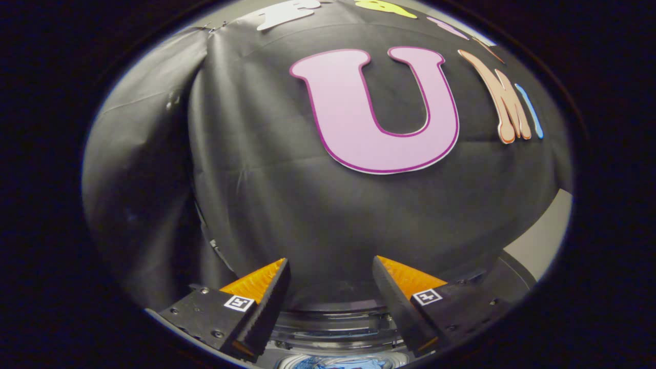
Measured from the camera, pixel 452,210 is 274mm away.
In camera coordinates, pixel 422,232 has a depth of 294mm.
Pixel 333,223 appears at a camera distance of 311mm.
distance from pixel 361,180 to pixel 452,210 is roughly 203mm
Relative to the camera, pixel 282,95 sits at a depth of 247mm.
Measured from the camera, pixel 361,180 is 284mm away.
The distance between the lens and pixel 202,192 is 272mm.
